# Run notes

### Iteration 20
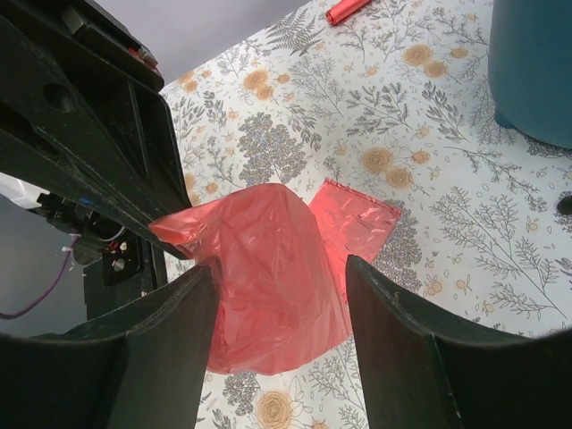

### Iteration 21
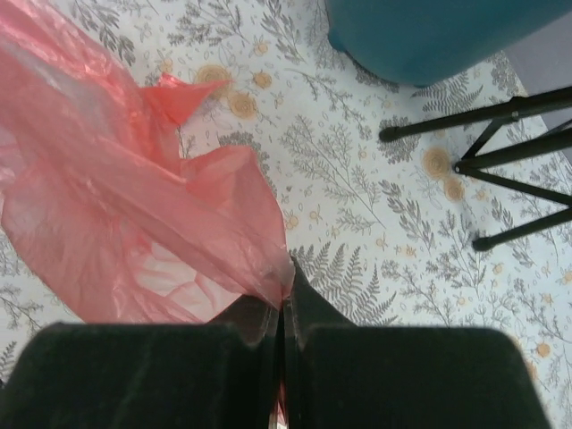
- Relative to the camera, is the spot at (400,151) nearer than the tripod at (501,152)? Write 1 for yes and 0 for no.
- 0
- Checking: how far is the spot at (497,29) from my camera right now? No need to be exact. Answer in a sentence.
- From the lens, the spot at (497,29) is about 28 cm away.
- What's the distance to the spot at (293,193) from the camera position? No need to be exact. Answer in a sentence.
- The distance from the camera to the spot at (293,193) is 40 cm.
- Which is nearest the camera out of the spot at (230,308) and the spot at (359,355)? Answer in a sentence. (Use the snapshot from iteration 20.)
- From the camera's viewpoint, the closer of the spot at (230,308) and the spot at (359,355) is the spot at (359,355).
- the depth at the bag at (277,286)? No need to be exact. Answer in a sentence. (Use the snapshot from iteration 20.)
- Relative to the camera, the bag at (277,286) sits at a depth of 16 cm.
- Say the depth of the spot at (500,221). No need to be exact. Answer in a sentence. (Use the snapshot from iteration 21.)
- The spot at (500,221) is at a depth of 46 cm.
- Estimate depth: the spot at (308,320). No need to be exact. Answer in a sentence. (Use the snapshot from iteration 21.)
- The estimated depth of the spot at (308,320) from the camera is 8 cm.
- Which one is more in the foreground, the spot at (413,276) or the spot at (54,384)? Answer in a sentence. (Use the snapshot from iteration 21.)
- Weighing the spot at (413,276) against the spot at (54,384) for camera distance, the nearer is the spot at (54,384).
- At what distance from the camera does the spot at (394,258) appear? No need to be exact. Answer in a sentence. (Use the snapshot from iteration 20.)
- Along the camera's viewing axis, the spot at (394,258) is 40 cm out.
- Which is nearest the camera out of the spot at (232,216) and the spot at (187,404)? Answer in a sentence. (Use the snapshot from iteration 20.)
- Between the spot at (232,216) and the spot at (187,404), the one that comes first in depth is the spot at (187,404).
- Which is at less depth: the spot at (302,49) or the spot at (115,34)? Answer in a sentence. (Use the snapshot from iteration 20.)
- From the camera's viewpoint, the closer of the spot at (302,49) and the spot at (115,34) is the spot at (115,34).
